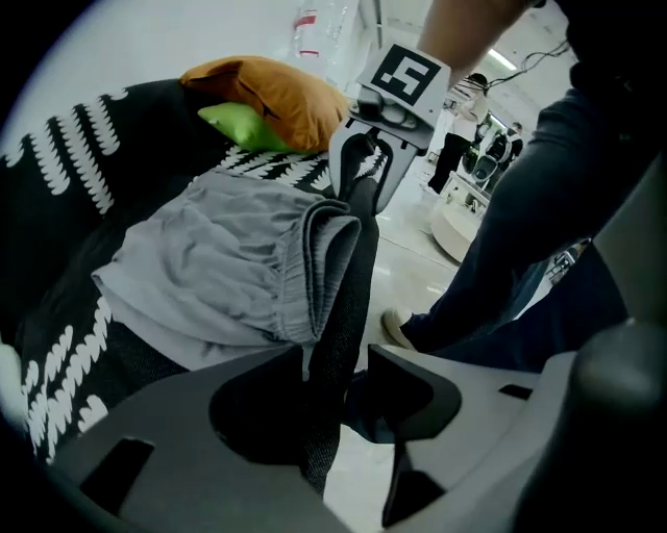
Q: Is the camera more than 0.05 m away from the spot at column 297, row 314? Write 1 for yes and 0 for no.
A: 1
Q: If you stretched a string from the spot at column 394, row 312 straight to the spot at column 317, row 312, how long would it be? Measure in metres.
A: ~0.53 m.
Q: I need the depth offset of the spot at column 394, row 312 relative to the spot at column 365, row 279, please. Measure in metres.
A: ~0.39 m.
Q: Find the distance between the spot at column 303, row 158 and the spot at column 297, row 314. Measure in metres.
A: ~0.38 m.
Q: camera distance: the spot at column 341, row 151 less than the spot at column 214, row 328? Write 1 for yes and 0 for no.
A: 0
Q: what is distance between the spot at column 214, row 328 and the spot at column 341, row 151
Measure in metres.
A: ~0.23 m.
